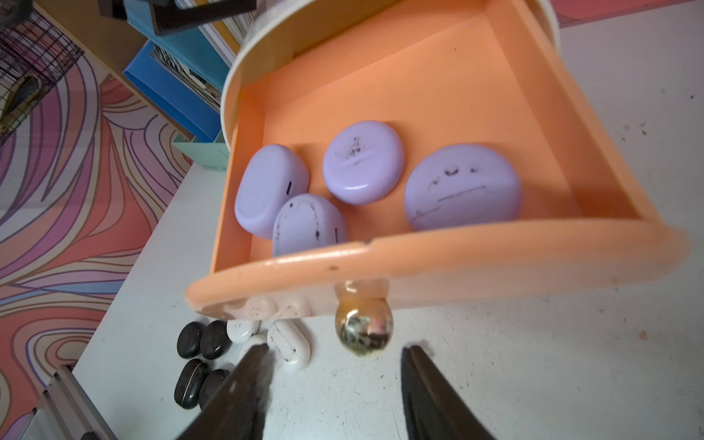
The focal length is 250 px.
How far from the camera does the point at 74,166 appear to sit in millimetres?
502

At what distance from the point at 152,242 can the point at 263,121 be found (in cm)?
52.2

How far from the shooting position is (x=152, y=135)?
60.9 cm

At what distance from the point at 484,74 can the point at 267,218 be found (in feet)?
0.485

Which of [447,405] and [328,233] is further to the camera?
[328,233]

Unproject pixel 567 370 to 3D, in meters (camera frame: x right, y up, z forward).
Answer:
(0.193, -0.119, 0.207)

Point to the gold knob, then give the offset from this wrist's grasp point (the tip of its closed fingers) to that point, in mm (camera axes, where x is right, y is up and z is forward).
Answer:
(362,330), offset (8, 13, -6)

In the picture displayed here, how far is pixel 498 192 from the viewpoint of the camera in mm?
97

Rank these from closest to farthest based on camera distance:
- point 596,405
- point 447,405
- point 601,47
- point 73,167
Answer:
point 447,405, point 596,405, point 601,47, point 73,167

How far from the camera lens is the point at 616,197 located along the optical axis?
8.2 cm

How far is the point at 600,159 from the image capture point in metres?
0.086

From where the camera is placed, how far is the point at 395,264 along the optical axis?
0.203ft

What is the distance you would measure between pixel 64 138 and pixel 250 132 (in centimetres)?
56.0

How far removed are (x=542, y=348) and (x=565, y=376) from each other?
2.2 centimetres

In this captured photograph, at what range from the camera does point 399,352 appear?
0.869 ft

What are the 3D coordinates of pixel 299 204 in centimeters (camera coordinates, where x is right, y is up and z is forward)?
(-2.2, 0.7, 13.2)

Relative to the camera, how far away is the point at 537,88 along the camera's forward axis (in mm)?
113

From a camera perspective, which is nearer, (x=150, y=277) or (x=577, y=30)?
(x=577, y=30)
